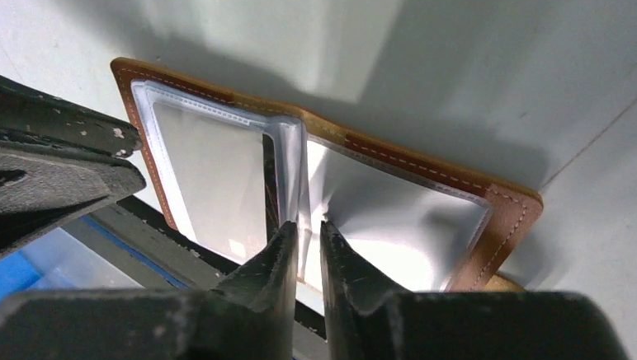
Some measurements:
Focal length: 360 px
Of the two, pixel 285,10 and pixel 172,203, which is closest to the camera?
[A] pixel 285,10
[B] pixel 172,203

A

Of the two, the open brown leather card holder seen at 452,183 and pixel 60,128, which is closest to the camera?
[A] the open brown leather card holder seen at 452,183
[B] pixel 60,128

A

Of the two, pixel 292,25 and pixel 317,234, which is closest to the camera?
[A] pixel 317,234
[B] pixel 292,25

B

